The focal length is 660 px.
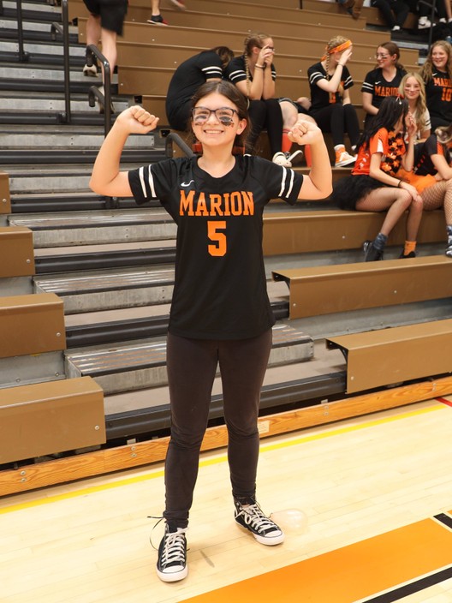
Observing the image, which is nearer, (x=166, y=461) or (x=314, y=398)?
(x=166, y=461)

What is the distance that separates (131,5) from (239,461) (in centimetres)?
435

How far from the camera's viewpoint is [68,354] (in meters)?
2.57

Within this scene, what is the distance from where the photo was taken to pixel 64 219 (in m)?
3.19

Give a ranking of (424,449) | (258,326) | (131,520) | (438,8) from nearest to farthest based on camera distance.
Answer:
(258,326) → (131,520) → (424,449) → (438,8)

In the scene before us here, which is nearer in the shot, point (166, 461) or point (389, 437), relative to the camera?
point (166, 461)

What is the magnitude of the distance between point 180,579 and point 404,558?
0.63 metres

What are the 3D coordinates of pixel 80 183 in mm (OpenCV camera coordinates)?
(-770, -621, 3475)

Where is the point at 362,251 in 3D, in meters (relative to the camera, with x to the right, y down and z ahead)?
(0.77, -0.28, 3.71)

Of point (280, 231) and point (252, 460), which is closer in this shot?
point (252, 460)

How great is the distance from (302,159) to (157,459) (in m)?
2.54

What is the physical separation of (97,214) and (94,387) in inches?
53.8

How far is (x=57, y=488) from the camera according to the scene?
7.16 ft

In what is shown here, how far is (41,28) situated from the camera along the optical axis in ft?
15.1

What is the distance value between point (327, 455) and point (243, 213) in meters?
1.23

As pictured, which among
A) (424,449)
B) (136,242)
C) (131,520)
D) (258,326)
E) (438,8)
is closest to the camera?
(258,326)

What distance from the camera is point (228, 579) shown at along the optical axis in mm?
1735

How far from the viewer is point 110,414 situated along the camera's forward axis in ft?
7.66

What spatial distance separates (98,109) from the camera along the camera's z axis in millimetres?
4074

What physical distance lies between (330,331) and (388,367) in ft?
1.52

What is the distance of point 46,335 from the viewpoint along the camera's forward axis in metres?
2.45

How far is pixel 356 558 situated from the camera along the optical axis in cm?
184

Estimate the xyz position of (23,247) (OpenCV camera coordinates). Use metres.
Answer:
(-0.84, -0.22, 2.73)
